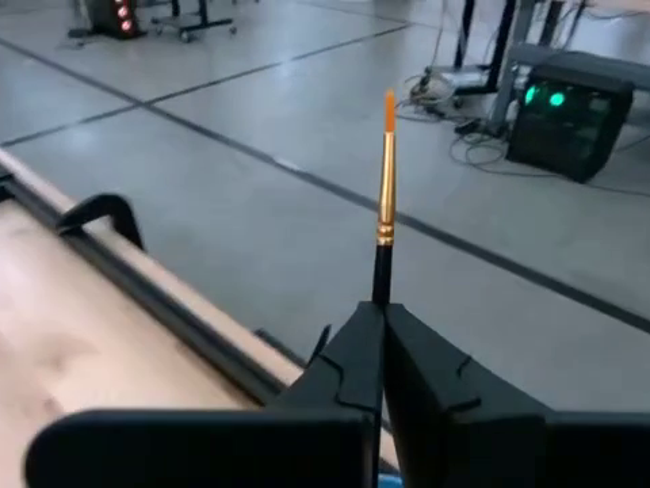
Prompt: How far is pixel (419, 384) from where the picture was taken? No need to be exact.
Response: 7 cm

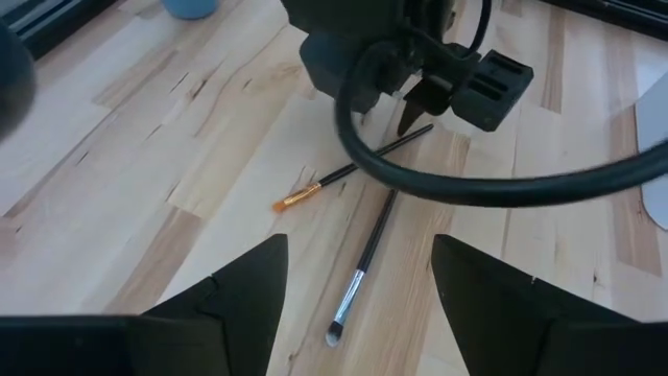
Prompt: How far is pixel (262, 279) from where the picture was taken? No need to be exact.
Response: 8 cm

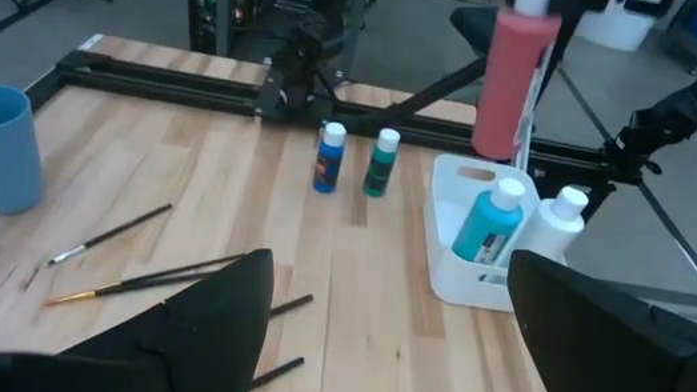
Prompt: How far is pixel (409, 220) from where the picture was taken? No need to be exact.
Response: 60 cm

